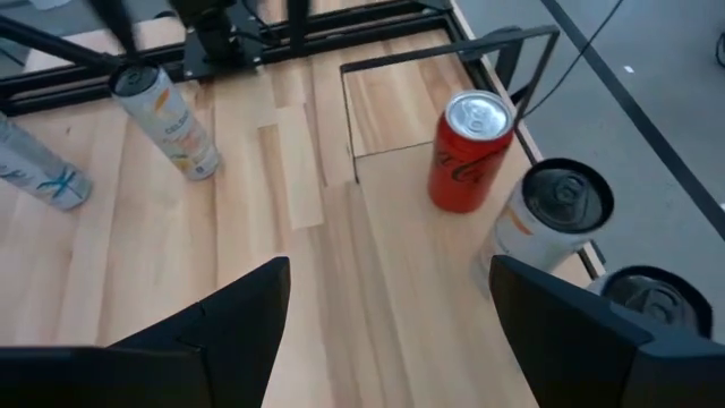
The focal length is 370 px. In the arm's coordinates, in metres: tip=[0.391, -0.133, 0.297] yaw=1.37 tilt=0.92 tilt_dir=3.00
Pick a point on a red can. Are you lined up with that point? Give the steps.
Red can: at (467, 151)
Going straight down, the gripper lands at: (393, 384)
Offset right in the image ~ 0.068 m
Offset up in the image ~ 0.158 m
Image right, in the arm's axes = (cos(yaw), sin(yaw)) = (cos(1.37), sin(1.37)) = (0.199, 0.980)
Image up, in the arm's axes = (-sin(yaw), cos(yaw)) = (-0.980, 0.199)
Move = offset right * image right + offset up * image up = 0.068 * (0.199, 0.980) + 0.158 * (-0.980, 0.199) = (-0.141, 0.098) m
New position = tip + move = (0.391, -0.133) + (-0.141, 0.098) = (0.250, -0.035) m
Distance to move = sqrt((-0.141)**2 + 0.098**2) = 0.172 m
Lined up (within 0.02 m)? 0.172 >= 0.02, so no
